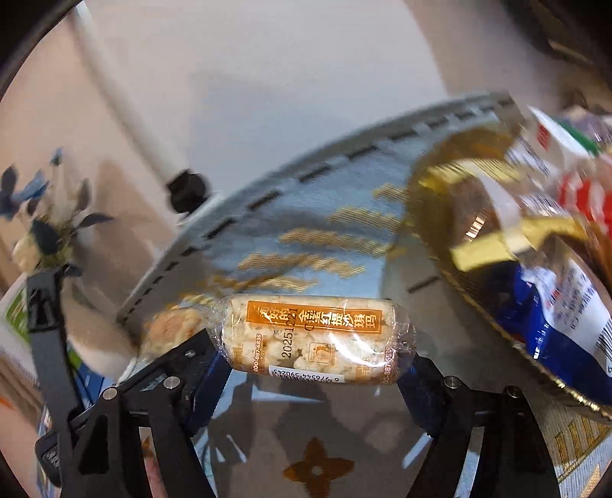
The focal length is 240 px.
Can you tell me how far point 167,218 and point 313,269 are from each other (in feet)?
0.640

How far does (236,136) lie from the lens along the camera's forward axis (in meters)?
0.199

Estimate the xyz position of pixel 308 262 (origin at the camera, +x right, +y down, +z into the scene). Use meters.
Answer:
(0.001, -0.007, 0.192)

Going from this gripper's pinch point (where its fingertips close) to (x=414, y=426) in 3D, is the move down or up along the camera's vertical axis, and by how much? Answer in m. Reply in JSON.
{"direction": "down", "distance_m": 0.045}

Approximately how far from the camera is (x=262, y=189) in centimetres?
15.2

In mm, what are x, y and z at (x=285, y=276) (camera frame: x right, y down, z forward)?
(-18, 4, 195)

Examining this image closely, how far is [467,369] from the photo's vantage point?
10.1 cm

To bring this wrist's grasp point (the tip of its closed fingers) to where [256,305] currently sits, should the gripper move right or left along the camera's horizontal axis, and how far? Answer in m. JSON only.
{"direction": "left", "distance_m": 0.021}

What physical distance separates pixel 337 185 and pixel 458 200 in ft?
0.302

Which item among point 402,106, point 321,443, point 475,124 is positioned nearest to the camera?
point 321,443

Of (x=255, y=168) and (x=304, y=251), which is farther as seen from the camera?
(x=255, y=168)

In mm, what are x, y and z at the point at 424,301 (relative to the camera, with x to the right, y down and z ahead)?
(80, 21, 147)

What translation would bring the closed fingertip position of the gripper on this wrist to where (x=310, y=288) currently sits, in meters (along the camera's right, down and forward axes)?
(0.001, -0.023, 0.055)

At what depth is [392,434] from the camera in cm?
9.7

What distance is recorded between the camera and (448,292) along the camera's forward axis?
14.2cm

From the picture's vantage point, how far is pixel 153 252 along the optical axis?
0.900 ft

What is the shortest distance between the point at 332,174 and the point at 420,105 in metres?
0.143

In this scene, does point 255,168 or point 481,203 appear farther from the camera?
point 255,168

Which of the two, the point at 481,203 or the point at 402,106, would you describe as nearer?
the point at 481,203

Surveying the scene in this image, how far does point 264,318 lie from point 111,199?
0.298m

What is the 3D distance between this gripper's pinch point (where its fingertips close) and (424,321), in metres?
0.075

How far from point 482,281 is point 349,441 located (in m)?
0.106

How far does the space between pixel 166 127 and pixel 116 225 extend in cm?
15.7

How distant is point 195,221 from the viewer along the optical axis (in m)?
0.154

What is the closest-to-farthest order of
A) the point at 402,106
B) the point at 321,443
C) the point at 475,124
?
the point at 321,443, the point at 475,124, the point at 402,106

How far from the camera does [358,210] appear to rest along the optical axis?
0.170 m

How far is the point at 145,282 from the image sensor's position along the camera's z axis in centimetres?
21.2
